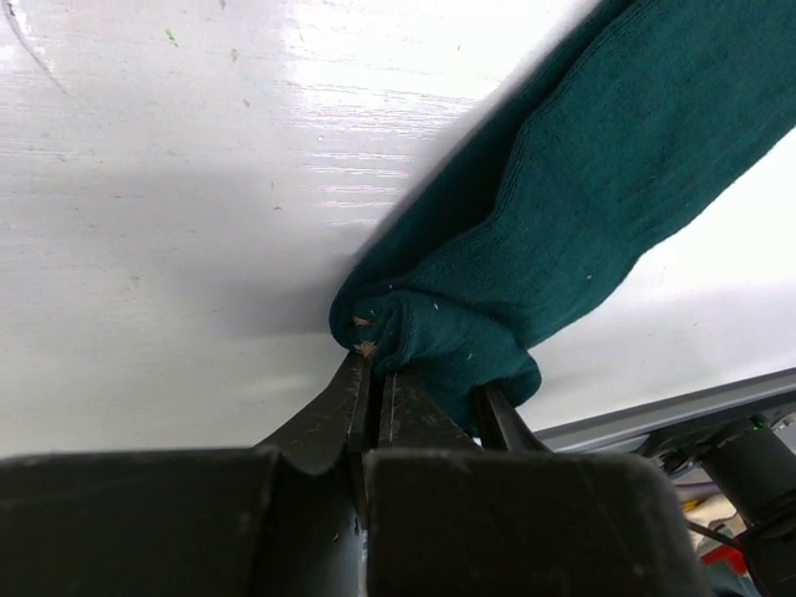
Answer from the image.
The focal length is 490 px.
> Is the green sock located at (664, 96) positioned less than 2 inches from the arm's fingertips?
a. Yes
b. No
b
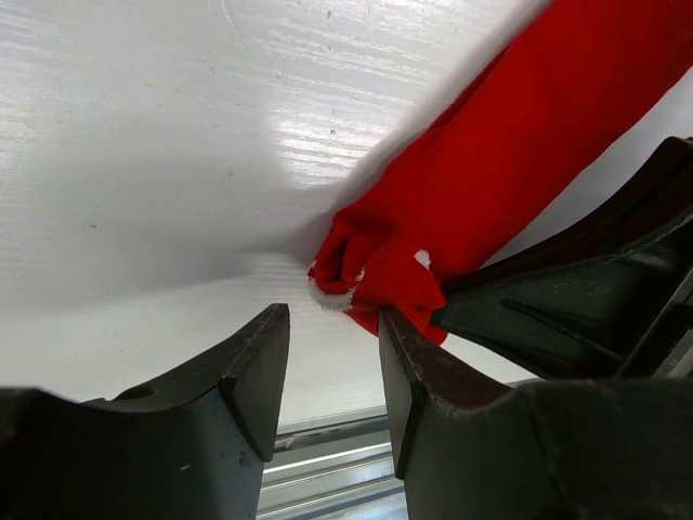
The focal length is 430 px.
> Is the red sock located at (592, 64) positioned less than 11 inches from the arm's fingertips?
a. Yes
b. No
a
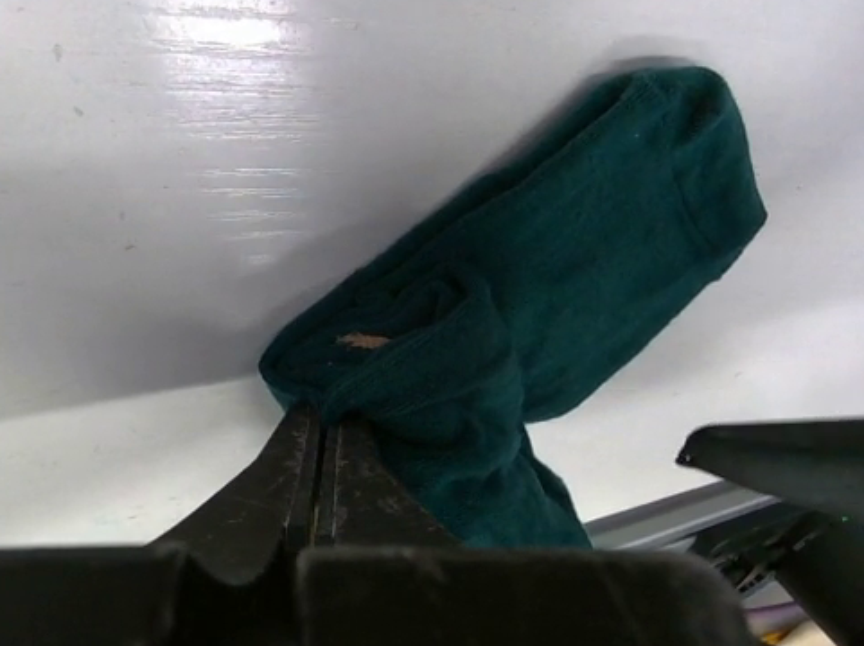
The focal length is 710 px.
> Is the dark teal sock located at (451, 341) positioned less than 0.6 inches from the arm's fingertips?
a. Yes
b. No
b
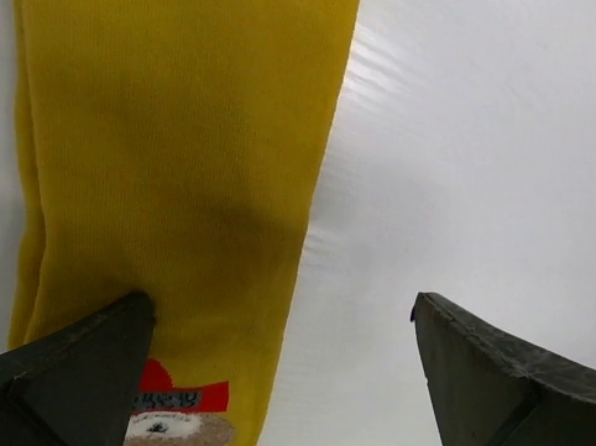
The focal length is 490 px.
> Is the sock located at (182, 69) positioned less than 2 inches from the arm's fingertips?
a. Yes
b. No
b
